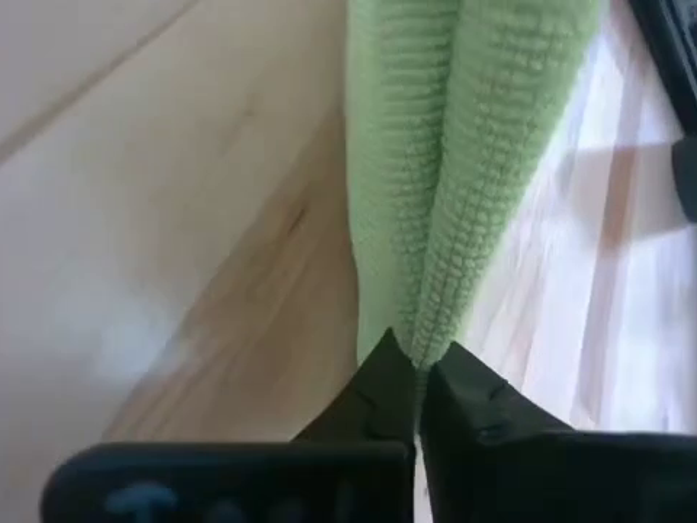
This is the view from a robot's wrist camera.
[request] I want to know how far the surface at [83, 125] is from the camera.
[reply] ~9.3 cm
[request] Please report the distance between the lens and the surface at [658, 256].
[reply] ~34.1 cm
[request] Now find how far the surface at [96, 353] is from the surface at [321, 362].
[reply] ~5.3 cm
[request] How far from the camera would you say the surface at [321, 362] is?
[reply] ~12.2 cm
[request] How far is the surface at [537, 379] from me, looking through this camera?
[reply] ~19.4 cm
